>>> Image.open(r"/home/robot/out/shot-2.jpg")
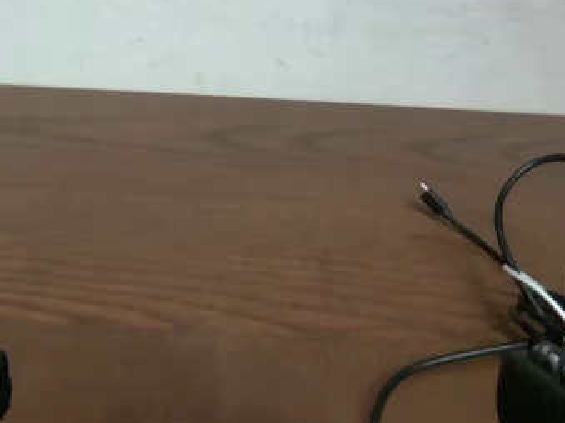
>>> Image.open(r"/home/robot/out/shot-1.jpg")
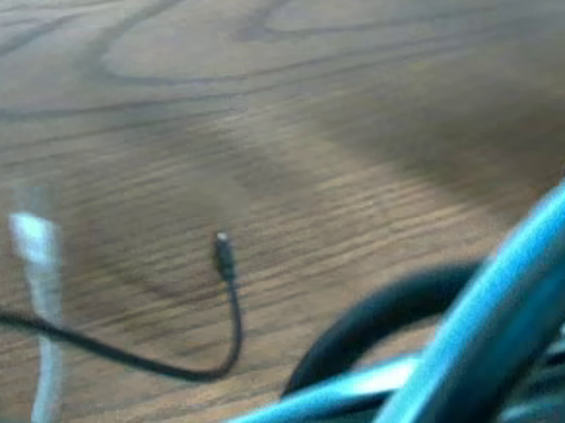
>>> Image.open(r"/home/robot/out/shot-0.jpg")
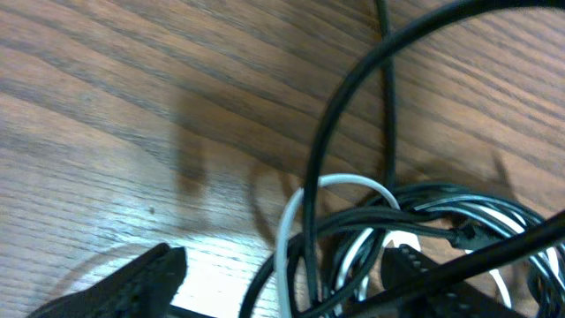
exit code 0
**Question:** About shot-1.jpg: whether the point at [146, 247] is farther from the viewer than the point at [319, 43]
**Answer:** no

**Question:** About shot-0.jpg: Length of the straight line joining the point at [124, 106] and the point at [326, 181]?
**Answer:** 3.6 inches

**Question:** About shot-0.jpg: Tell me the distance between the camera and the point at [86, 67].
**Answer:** 4.4 inches

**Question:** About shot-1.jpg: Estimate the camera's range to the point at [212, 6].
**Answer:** 16.5 inches

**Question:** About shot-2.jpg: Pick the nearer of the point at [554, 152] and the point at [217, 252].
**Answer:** the point at [217, 252]

